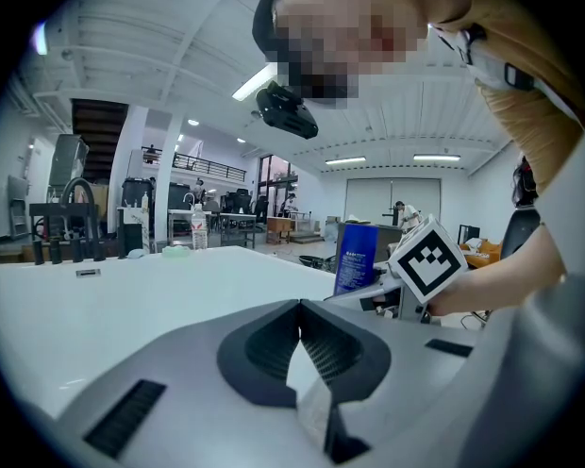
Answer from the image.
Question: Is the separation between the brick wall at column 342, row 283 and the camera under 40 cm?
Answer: I can't see the brick wall here.

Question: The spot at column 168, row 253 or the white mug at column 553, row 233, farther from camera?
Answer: I can't see the white mug here.

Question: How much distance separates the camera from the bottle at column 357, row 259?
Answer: 21 cm

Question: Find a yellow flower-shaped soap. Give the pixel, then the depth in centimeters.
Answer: No yellow flower-shaped soap in view, so I can't say.

